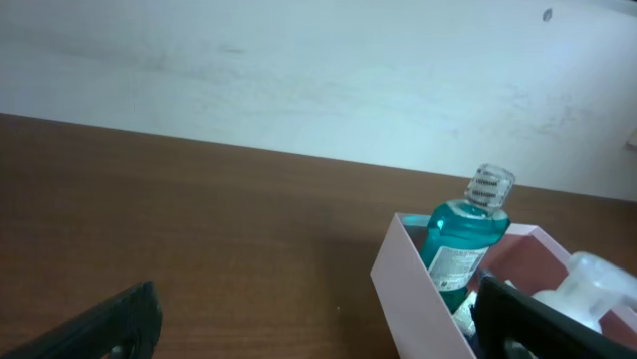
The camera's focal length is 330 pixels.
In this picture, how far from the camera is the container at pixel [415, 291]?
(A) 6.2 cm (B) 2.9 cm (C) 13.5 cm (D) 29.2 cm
(D)

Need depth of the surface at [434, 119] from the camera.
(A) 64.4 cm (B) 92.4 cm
(A)

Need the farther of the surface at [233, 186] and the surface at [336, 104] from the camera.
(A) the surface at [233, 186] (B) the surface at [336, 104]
(B)

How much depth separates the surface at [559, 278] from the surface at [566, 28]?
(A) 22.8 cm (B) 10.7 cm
(A)

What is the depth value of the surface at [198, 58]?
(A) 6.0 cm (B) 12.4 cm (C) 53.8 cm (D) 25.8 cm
(C)

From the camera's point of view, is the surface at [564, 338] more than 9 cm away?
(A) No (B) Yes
(A)

